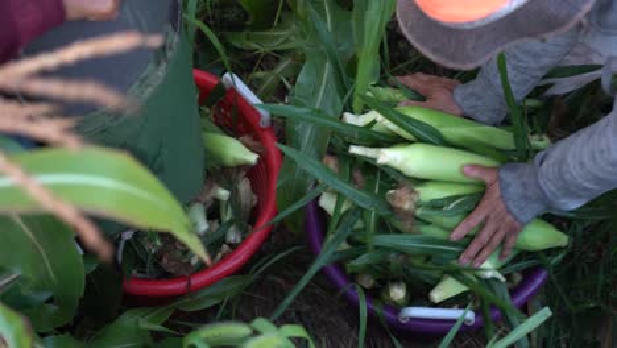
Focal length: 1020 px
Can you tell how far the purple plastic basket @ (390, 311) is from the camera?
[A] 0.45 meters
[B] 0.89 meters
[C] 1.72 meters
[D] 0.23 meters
C
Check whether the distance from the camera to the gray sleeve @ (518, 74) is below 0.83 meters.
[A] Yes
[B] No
B
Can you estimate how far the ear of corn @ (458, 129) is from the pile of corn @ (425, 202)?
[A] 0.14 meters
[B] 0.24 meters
A
